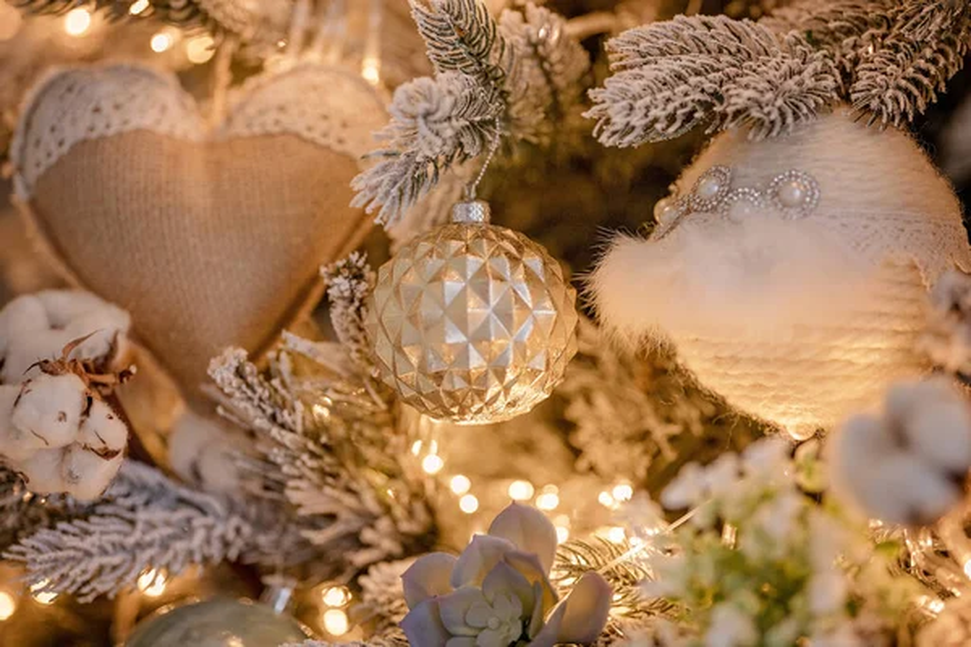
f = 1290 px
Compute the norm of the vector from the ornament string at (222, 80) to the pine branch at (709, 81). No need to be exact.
roughly 26 centimetres
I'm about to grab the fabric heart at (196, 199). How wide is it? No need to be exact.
roughly 15 centimetres
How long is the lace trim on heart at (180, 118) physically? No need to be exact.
roughly 16 centimetres
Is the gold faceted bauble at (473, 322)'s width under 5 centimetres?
no
